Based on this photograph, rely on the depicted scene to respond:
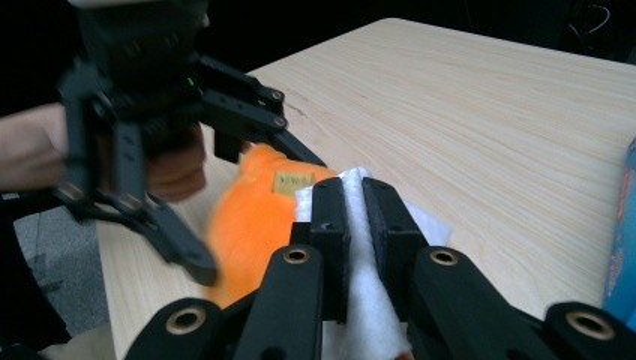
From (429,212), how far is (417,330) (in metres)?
0.219

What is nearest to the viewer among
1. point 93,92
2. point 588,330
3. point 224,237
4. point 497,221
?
point 588,330

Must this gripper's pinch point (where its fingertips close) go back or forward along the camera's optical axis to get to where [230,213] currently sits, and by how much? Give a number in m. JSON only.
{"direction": "forward", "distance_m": 0.019}

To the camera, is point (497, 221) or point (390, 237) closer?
point (390, 237)

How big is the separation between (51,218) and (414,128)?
5.512 ft

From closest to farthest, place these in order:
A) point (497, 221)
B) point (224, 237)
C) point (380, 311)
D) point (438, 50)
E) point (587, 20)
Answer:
point (380, 311)
point (224, 237)
point (497, 221)
point (438, 50)
point (587, 20)

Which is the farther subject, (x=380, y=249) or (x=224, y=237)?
(x=224, y=237)

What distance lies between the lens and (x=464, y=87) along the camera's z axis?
1.355 ft

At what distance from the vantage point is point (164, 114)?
0.576 ft

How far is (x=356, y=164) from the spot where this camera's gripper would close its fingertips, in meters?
0.225

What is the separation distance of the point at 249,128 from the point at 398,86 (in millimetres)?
312

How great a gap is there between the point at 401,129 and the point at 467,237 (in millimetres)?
156

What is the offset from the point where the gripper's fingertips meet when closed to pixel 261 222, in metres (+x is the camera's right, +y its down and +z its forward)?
(-0.029, 0.009, 0.005)

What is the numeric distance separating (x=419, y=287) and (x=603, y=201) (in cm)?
27.5

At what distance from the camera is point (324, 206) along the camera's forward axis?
0.086m

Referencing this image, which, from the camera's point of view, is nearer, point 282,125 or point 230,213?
point 230,213

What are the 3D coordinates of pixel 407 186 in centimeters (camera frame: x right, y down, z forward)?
(8.2, 0.6, 29.8)

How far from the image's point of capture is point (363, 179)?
112mm

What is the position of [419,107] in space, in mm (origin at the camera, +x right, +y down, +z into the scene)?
(123, -88, 394)

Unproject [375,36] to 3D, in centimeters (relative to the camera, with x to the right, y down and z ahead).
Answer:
(10.6, -26.2, 59.5)

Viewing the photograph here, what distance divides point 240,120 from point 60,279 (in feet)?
4.473

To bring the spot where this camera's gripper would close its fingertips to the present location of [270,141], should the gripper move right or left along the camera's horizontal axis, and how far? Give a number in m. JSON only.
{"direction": "left", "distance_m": 0.035}

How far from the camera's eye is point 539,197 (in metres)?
0.264

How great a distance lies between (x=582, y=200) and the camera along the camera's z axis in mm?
256

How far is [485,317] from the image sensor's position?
0.051 m

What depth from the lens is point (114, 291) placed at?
0.260 metres

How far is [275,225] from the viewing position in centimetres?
11.3
